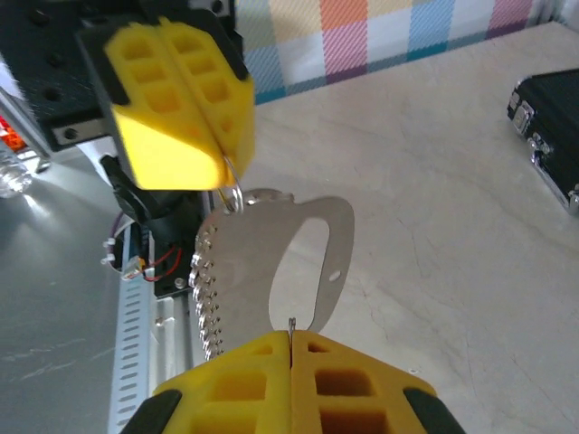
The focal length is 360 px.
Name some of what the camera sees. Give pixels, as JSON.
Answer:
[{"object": "keyring", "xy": [236, 193]}, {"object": "beaded strand", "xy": [206, 298]}]

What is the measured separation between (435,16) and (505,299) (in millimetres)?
576

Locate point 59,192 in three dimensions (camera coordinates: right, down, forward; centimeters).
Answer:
(-38.4, -4.5, 59.9)

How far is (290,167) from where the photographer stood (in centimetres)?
54.2

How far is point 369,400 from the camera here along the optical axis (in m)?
0.061

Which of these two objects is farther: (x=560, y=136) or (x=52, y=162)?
(x=52, y=162)

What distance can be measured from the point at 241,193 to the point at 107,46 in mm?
67

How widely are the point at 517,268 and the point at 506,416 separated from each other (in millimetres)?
155

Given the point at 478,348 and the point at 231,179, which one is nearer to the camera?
the point at 231,179

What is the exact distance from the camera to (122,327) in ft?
1.362

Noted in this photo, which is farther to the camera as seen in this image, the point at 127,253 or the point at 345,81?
the point at 345,81

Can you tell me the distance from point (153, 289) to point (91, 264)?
113 millimetres

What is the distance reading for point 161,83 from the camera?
11.7cm

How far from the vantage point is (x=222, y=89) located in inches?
5.00

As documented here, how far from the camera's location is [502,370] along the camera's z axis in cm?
32.4

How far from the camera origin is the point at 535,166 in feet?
1.511

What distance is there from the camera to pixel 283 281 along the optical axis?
42.0cm

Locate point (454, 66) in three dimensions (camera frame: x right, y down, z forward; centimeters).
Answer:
(30.8, -27.6, 64.1)
